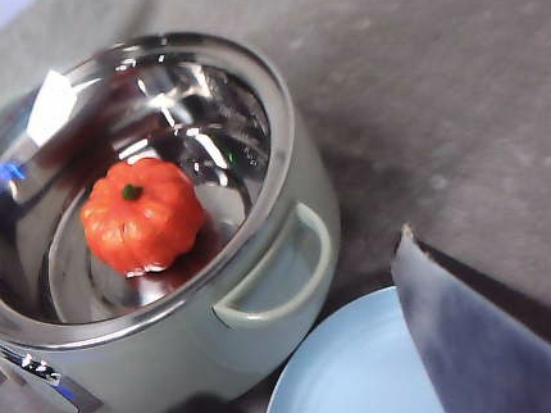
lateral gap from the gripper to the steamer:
5cm to the right
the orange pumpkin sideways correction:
3cm to the left
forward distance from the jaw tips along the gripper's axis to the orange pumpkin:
21cm
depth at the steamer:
31cm
